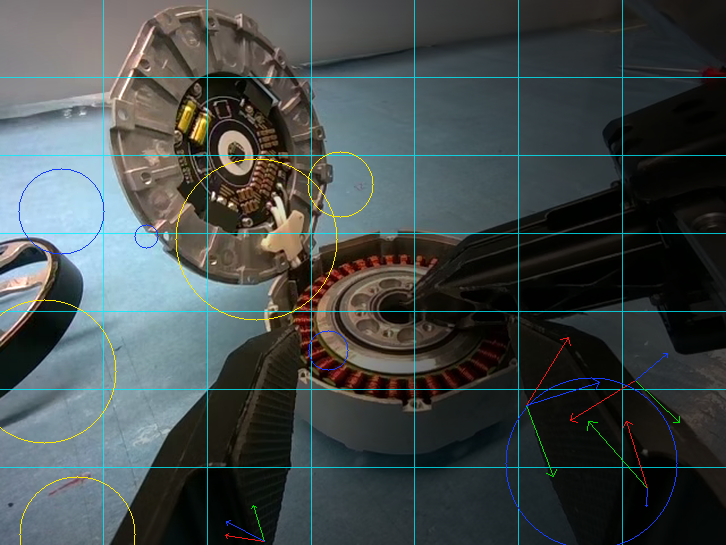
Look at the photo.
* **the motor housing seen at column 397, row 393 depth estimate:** 12.5 centimeters
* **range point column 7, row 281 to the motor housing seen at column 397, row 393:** 16.8 centimeters
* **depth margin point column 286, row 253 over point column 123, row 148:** 4.8 centimeters
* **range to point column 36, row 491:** 13.2 centimeters
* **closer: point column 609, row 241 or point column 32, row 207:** point column 609, row 241
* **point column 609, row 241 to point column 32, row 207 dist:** 32.2 centimeters
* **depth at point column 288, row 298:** 16.3 centimeters
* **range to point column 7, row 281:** 18.1 centimeters
